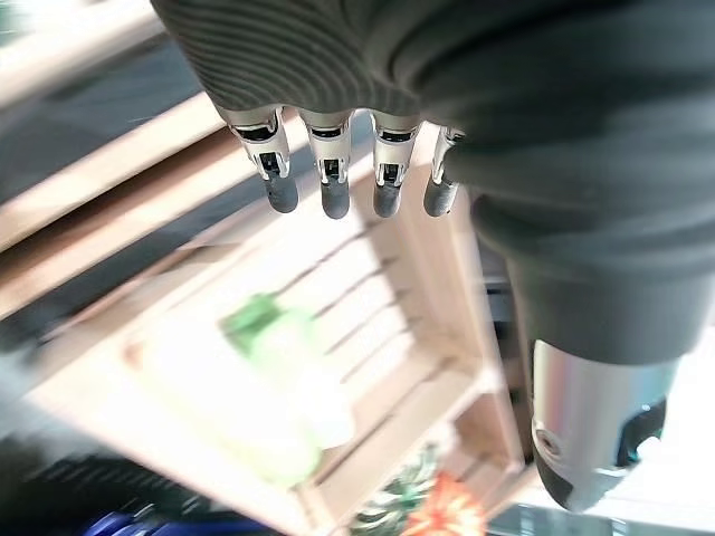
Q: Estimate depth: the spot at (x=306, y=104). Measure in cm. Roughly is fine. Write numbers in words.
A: Nine centimetres
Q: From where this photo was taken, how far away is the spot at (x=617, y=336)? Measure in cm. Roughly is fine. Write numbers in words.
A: Seven centimetres
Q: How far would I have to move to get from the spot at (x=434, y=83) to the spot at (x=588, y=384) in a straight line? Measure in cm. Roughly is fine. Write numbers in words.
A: Seven centimetres
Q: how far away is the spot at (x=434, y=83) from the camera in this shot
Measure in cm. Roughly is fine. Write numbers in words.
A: Six centimetres
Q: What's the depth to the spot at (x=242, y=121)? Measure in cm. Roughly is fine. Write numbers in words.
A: Eleven centimetres
